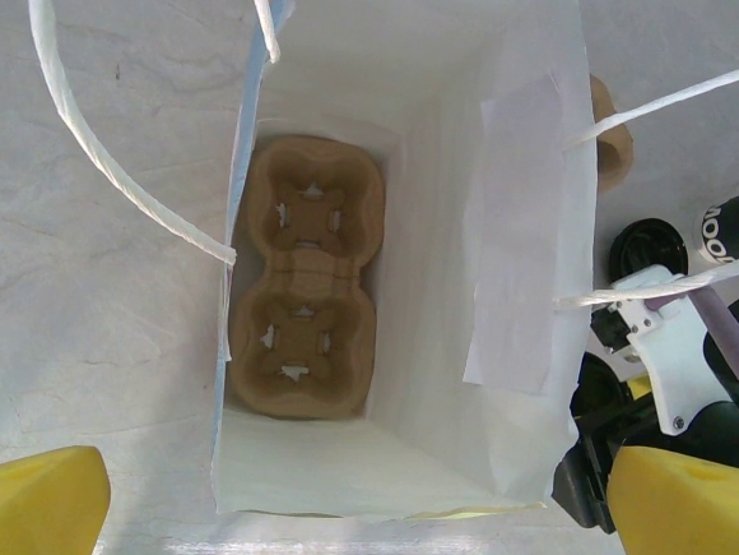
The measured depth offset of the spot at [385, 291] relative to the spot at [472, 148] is 128 mm.
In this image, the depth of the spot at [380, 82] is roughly 304 mm.
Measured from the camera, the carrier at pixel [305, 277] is 374 mm away.
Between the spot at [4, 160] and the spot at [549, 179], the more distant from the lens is the spot at [4, 160].
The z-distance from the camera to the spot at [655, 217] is 528 mm.
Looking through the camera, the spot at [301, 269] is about 373 mm away.
